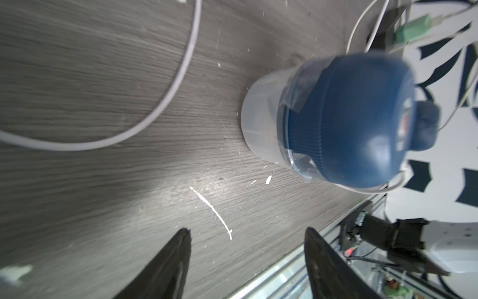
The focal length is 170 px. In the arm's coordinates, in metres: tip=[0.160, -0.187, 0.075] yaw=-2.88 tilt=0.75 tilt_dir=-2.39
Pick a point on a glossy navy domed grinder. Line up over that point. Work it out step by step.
Glossy navy domed grinder: at (349, 116)
Spot straight below the gripper: (197, 198)
Offset right in the image ~ 0.045 m
Offset up in the image ~ 0.064 m
Image right, in the arm's axes = (cos(yaw), sin(yaw)) = (cos(-2.88), sin(-2.88)) = (-0.966, -0.259)
Image up, in the arm's axes = (-sin(yaw), cos(yaw)) = (0.259, -0.966)
Move = offset right * image right + offset up * image up = 0.045 * (-0.966, -0.259) + 0.064 * (0.259, -0.966) = (-0.027, -0.073) m
New position = tip + move = (0.160, -0.187) + (-0.027, -0.073) = (0.133, -0.260) m
Distance to move = sqrt((-0.027)**2 + (-0.073)**2) = 0.078 m
Lined up already (within 0.02 m)? 0.078 >= 0.02, so no
